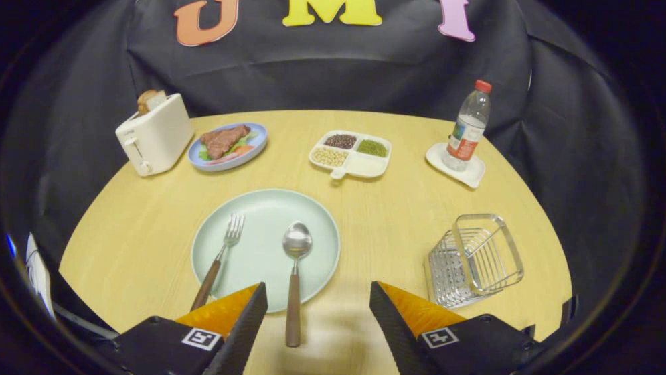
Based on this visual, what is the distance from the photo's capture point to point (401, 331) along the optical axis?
0.076 meters

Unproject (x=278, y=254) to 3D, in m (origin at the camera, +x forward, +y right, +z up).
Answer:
(0.268, -0.072, -0.102)

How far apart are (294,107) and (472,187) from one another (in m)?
0.690

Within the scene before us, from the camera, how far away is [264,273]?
0.795ft

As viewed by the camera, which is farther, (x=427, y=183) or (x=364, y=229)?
(x=427, y=183)

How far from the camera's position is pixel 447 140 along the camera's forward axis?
0.518 m

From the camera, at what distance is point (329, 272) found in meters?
0.229

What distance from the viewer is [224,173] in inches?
16.44

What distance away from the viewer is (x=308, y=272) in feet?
0.803

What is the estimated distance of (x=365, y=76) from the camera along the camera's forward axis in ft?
2.257

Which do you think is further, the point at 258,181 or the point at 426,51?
the point at 426,51

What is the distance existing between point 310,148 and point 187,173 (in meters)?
0.300

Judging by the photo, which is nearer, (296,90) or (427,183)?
(427,183)

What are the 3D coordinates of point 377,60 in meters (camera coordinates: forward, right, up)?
(0.641, 0.165, 0.529)

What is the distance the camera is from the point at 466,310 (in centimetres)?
19.1

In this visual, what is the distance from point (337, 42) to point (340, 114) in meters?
0.330

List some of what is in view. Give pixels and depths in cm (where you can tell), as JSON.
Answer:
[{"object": "pale green plate", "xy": [265, 213], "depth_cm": 32.3}, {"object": "wire cutlery holder", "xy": [476, 260]}, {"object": "fork", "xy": [217, 260], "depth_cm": 23.1}, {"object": "cream toaster", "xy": [154, 134], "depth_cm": 34.2}, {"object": "water bottle", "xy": [469, 126]}, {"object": "spoon", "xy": [295, 274], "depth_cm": 23.2}]

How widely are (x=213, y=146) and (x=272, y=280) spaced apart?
0.384 meters
